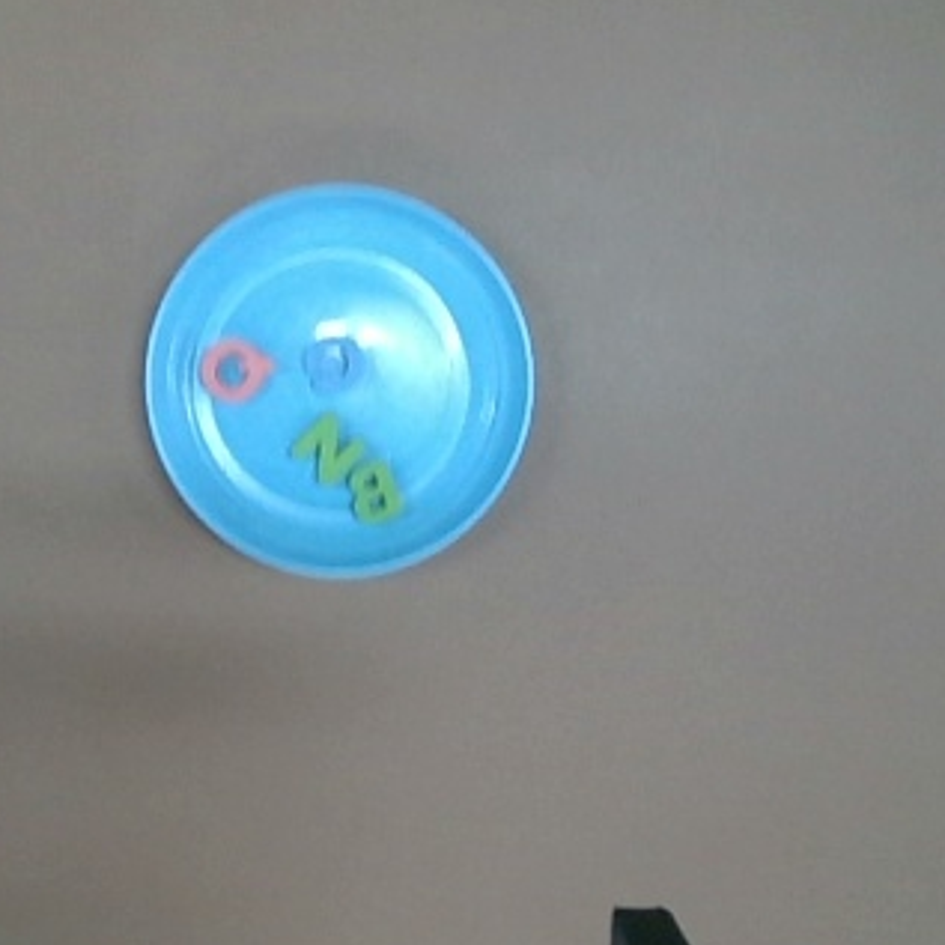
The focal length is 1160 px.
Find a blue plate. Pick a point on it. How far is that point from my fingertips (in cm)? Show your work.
Where the fingertips would meet: pixel (270, 931), depth ≈ 16.4 cm
Blue plate: pixel (335, 344), depth ≈ 60.2 cm
Ahead = object depth - fingertip depth = 60.2 - 16.4 = 43.8 cm
Right of the fingertips ≈ 0.5 cm
Down from the fingertips ≈ -14.7 cm
Distance = √(ahead² + right² + down²) = √(43.8² + 0.5² + (-14.7)²) = 46.2 cm
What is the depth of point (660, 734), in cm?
63.6
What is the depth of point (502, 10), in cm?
59.0
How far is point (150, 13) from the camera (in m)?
0.588
